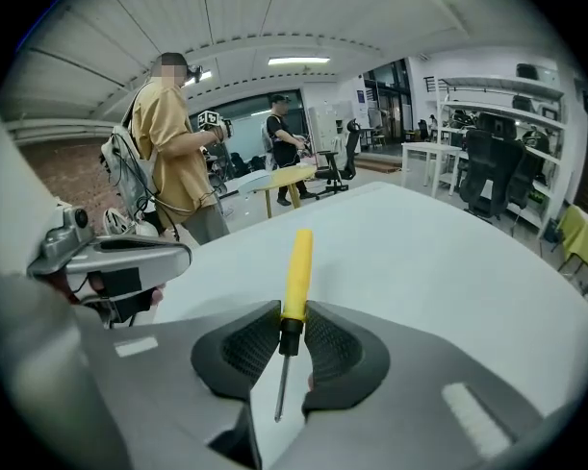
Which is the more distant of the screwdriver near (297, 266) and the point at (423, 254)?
the point at (423, 254)
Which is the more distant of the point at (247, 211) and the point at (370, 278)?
the point at (247, 211)
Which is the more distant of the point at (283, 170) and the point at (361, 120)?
the point at (361, 120)
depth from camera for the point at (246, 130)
approx. 3.68 m
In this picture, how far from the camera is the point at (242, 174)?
approx. 3.98 m
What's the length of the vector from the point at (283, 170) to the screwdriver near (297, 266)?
approx. 1.30 m
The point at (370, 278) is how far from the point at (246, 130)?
approx. 4.99 m
